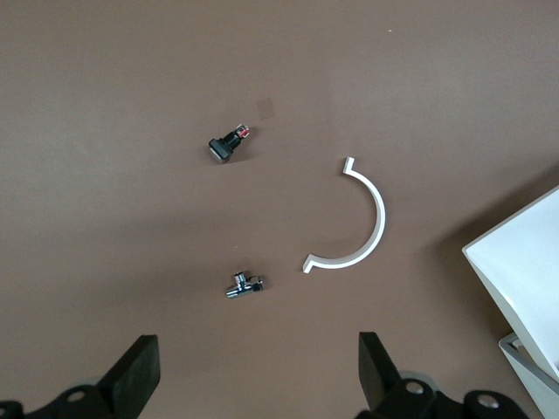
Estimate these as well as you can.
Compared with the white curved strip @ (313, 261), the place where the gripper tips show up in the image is lower.
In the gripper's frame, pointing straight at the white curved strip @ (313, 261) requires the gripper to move down.
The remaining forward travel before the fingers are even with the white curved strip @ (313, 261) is 37 centimeters.
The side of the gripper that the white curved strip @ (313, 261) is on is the right.
